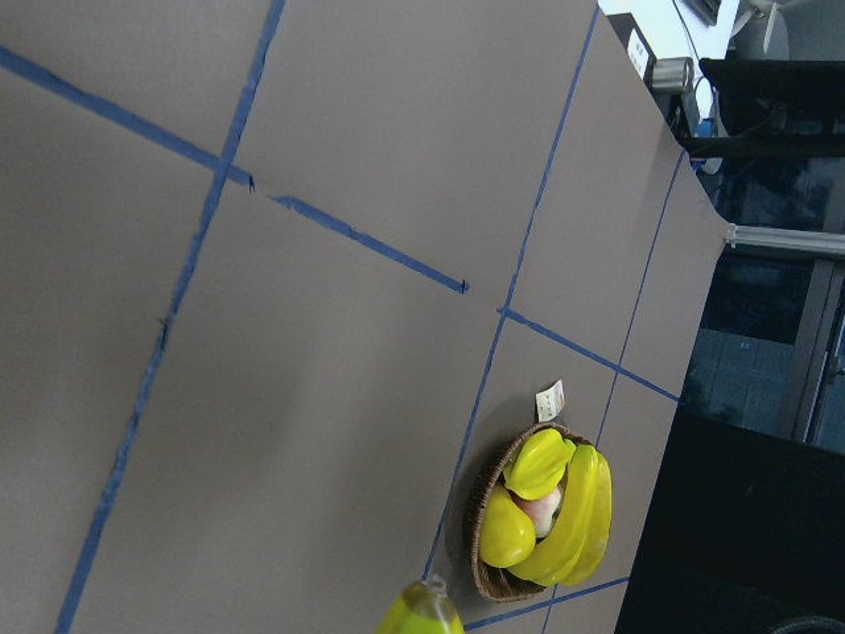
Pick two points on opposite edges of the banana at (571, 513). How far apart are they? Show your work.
True size ~ 15.8 cm
Opposite edges: (534, 580), (597, 469)
Size in the image = sqrt((597 - 534)**2 + (580 - 469)**2) = 128 px
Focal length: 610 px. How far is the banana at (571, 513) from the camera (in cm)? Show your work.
Depth = focal length * true size / size in the image = 610 * 15.8 / 128 = 75.3 cm
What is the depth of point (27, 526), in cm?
35.1
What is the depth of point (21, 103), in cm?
31.1
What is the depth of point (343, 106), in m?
0.47
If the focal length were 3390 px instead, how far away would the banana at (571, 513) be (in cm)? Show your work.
Depth = focal length * true size / size in the image = 3390 * 15.8 / 128 = 418.5 cm
